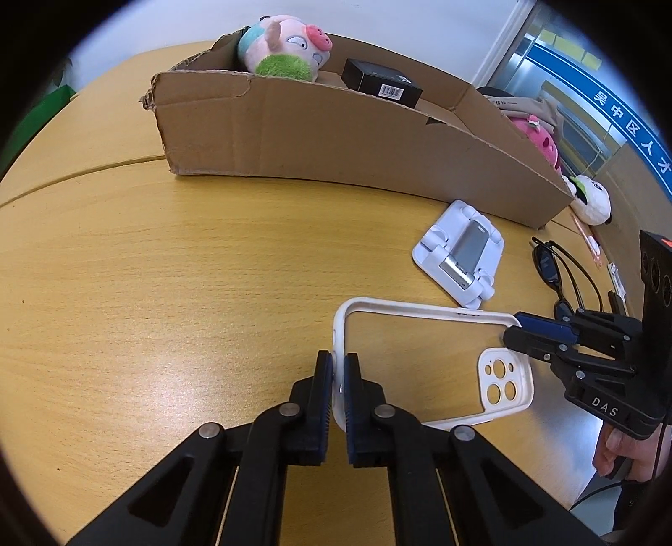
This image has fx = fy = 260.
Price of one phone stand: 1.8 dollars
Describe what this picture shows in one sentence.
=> Black grippers hold a clear phone case with a white frame over a wooden table, with an open box of toys and other items behind it.
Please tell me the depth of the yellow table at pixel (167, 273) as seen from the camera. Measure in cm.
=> ~12.6 cm
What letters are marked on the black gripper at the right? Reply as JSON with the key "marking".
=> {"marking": "DAS"}
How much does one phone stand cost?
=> One phone stand costs 1.8 dollars.
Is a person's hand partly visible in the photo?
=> Yes, part of a hand can be seen at the lower right.
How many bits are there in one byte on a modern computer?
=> Eight bits
